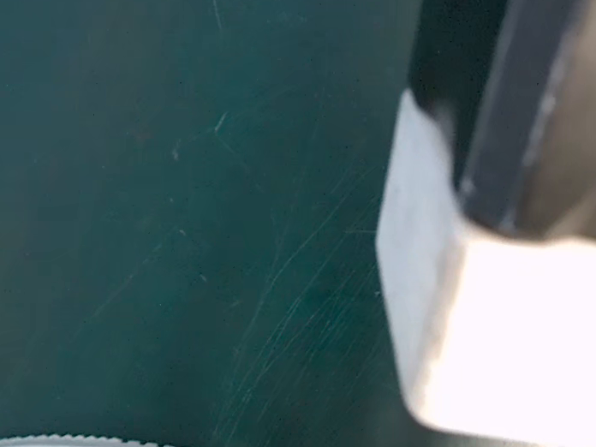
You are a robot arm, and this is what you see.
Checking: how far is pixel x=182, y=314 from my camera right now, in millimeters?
Approx. 189 mm.
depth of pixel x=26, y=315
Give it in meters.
Approx. 0.188 m.
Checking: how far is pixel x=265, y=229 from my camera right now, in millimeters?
Approx. 195 mm.
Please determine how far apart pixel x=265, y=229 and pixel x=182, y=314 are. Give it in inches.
Approx. 1.4 in.
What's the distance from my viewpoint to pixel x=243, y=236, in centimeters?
Approx. 19.4 cm.
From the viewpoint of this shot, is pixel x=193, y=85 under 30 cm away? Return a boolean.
True
